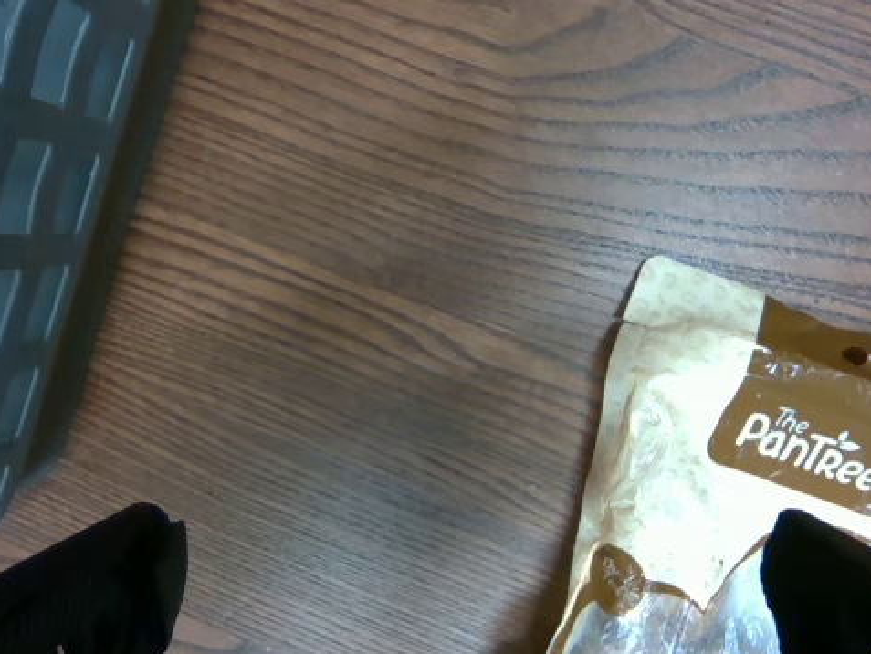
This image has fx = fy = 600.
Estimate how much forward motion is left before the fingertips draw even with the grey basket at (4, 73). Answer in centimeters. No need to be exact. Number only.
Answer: 8
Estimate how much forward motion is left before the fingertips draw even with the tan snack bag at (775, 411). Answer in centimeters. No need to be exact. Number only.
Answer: 10
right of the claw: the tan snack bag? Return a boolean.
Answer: true
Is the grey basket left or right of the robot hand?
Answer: left
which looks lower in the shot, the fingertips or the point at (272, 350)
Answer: the fingertips
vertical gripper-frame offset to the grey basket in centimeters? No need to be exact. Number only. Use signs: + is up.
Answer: 7
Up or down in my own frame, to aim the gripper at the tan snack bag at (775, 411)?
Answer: down
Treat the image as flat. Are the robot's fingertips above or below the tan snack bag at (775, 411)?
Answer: below
